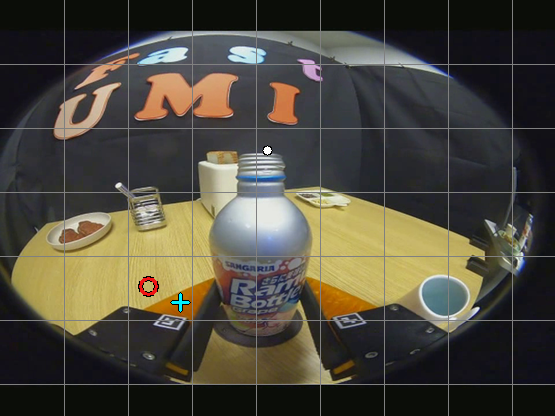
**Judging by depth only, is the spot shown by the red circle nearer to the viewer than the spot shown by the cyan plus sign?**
no

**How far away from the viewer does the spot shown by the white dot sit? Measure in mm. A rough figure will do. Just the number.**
560

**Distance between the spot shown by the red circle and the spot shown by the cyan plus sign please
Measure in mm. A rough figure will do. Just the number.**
131

